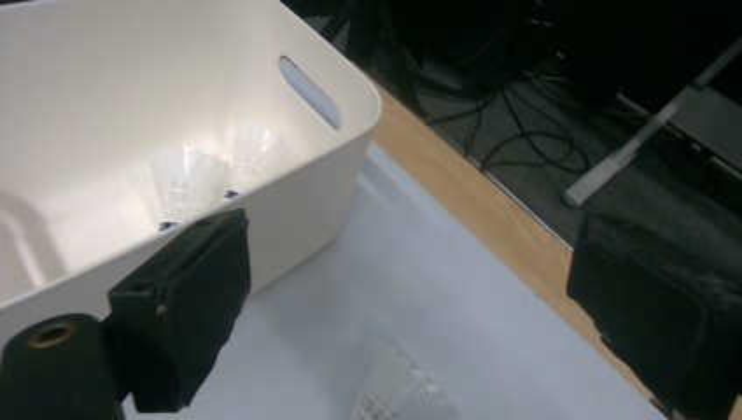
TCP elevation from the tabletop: 204mm
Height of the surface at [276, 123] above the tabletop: 51mm
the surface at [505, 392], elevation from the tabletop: 0mm
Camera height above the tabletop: 295mm
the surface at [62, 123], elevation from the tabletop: 68mm
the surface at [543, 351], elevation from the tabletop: 0mm
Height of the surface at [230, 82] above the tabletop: 65mm
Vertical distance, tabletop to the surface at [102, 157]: 27mm
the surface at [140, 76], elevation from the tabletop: 88mm
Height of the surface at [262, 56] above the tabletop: 100mm
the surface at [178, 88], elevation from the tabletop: 69mm
